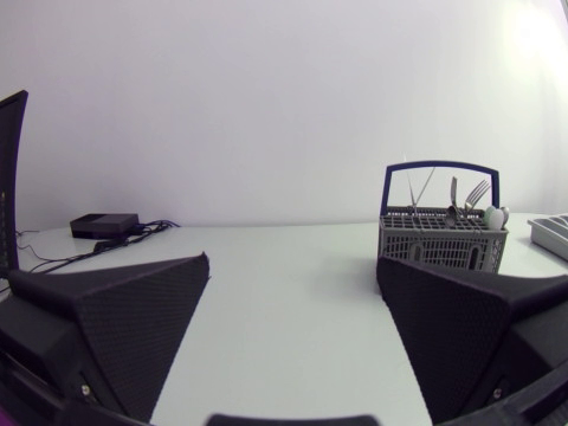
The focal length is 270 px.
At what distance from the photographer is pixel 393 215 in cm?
44.7

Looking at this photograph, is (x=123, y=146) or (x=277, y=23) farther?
(x=123, y=146)

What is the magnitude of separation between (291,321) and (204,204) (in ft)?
1.790

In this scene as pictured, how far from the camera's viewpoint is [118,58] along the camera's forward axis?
2.254 feet

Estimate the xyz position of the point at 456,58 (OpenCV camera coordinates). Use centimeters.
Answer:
(57.2, -50.2, 64.5)

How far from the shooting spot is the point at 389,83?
68.9 cm

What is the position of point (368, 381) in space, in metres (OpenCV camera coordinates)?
(0.092, 0.190, 0.247)

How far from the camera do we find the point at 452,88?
67.7cm

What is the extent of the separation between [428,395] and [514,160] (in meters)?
1.089

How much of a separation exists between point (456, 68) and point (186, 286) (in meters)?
0.966

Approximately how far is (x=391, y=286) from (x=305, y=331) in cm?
29.1

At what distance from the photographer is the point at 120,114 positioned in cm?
74.3

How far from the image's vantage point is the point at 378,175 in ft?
2.524

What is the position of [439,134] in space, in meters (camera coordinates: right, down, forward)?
(0.494, -0.243, 0.723)

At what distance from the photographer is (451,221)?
37.3cm

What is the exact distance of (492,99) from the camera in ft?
2.205

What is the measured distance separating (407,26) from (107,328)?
945 mm

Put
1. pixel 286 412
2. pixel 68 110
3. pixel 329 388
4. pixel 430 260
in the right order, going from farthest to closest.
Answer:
pixel 68 110
pixel 430 260
pixel 329 388
pixel 286 412

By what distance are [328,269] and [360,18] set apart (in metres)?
0.723

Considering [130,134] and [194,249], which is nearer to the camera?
[194,249]

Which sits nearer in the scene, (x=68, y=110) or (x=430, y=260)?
(x=430, y=260)

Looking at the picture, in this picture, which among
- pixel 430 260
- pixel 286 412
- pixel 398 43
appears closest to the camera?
pixel 286 412

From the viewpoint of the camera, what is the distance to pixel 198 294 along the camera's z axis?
91 millimetres
